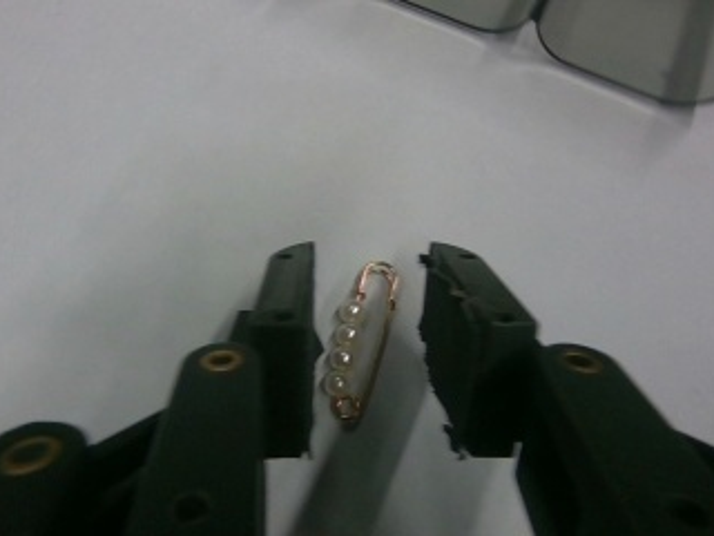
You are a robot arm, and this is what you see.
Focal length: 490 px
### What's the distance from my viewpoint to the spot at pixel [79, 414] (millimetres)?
Approximately 102 millimetres.

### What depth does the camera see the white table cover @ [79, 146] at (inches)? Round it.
Close to 5 inches.

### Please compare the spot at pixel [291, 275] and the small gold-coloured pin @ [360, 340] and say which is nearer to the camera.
The spot at pixel [291, 275] is closer.

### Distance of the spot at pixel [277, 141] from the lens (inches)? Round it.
It's about 5 inches away.

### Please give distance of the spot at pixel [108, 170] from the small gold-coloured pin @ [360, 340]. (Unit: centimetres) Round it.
Somewhere around 8 centimetres.

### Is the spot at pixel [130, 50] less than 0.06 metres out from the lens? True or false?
False.

